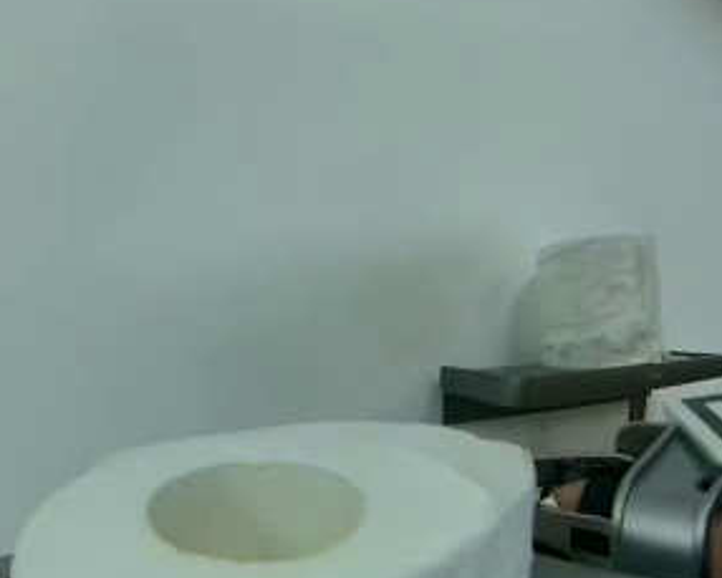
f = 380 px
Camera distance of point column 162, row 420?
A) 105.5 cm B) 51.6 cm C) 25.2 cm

C)

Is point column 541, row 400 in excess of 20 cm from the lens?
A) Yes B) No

A)

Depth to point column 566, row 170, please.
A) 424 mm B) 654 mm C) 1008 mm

A)

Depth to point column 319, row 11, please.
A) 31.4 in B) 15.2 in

B)

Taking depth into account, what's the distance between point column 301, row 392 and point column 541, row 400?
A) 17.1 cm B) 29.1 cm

A)

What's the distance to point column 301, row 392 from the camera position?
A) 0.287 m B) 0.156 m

A)

